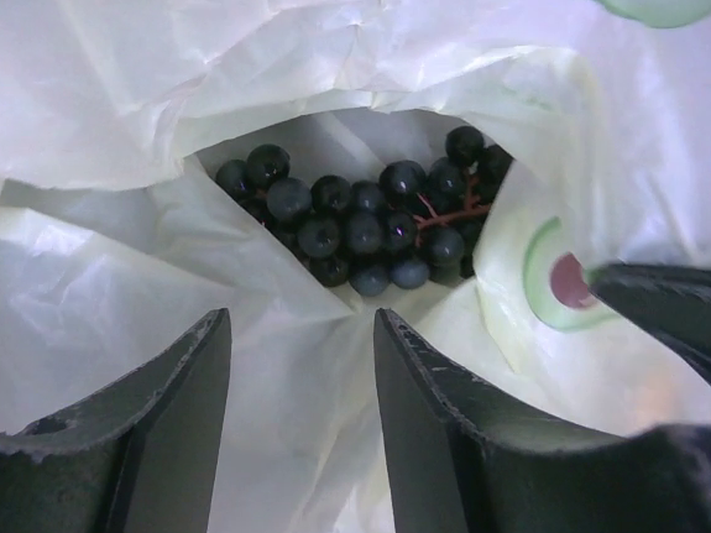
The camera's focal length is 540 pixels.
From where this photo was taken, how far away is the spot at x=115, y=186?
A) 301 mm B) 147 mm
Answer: B) 147 mm
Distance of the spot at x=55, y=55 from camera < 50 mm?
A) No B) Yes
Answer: A) No
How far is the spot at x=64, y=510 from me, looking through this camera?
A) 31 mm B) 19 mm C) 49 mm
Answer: C) 49 mm
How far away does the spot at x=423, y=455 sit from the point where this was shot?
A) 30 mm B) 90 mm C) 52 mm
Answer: B) 90 mm
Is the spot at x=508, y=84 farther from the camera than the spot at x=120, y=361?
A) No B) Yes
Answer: A) No
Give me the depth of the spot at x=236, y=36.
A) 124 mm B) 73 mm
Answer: A) 124 mm
